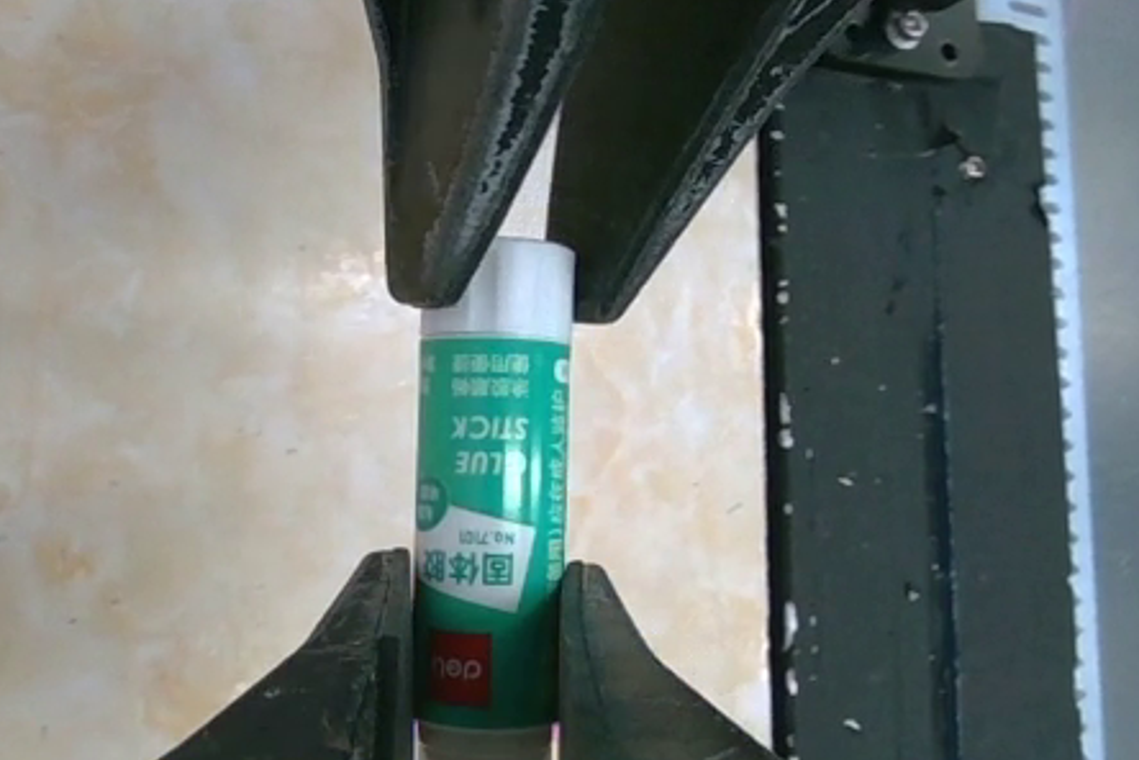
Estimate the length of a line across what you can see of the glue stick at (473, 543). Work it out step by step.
Physical span ≈ 1.8 cm
Edges: (417, 542), (563, 546)
Span in pixels = sqrt((563 - 417)^2 + (546 - 542)^2) = 146 px
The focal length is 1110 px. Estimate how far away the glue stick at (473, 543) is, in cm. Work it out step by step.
Depth = focal length * physical span / span in pixels = 1110 * 1.8 / 146 = 13.7 cm
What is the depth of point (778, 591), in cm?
35.1
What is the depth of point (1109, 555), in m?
0.393
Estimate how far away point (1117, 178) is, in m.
0.416
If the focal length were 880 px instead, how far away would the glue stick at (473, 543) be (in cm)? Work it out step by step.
Depth = focal length * physical span / span in pixels = 880 * 1.8 / 146 = 10.8 cm
